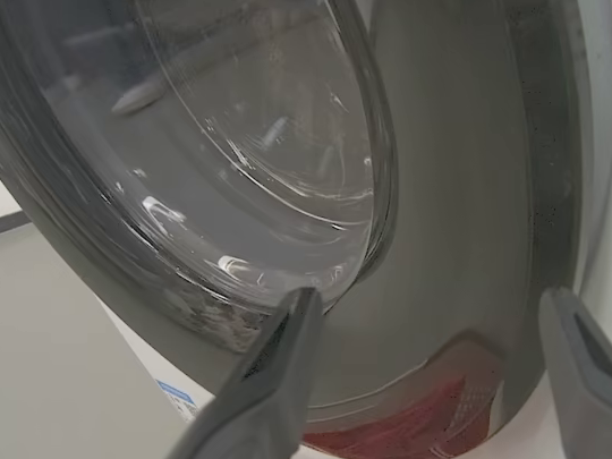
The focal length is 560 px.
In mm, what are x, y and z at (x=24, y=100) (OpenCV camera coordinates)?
(-180, -84, 393)

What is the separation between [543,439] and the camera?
258mm

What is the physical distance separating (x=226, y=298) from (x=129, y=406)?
47.3 cm

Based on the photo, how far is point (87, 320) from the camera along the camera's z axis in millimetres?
968

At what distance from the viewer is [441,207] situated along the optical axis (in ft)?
0.571

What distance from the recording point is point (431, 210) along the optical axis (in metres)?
0.179

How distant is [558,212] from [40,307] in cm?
105.2

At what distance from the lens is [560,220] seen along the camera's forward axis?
0.146 meters

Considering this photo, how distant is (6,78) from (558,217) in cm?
36.5

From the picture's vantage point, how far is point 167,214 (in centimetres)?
40.4

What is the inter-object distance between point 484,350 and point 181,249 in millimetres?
251

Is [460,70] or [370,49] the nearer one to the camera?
[460,70]

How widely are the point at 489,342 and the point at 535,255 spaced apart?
4.9 cm

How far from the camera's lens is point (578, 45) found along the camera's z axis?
4.76 inches

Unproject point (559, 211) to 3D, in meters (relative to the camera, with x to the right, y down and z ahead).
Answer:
(0.071, -0.005, 0.144)

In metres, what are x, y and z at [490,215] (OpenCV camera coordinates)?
(0.056, -0.004, 0.161)

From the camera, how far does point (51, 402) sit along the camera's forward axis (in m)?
0.828

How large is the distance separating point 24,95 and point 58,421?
541mm

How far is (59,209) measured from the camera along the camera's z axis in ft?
1.375
